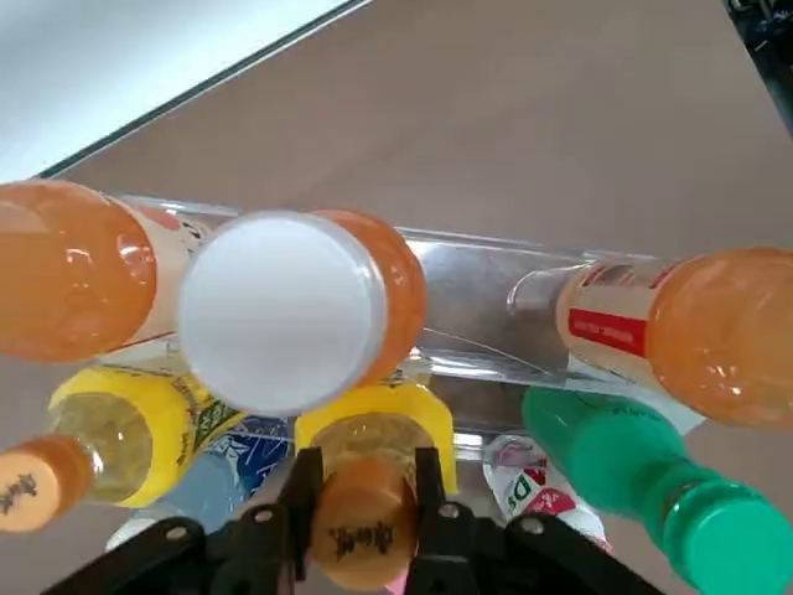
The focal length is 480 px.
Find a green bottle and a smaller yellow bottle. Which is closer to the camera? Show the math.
Green bottle: pixel (725, 539), depth ≈ 17.5 cm
Smaller yellow bottle: pixel (128, 428), depth ≈ 19.6 cm
Compare the depths: 17.5 < 19.6
Closer to the camera: green bottle
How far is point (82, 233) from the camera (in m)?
0.152
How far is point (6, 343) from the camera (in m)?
0.154
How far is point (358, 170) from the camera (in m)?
0.461
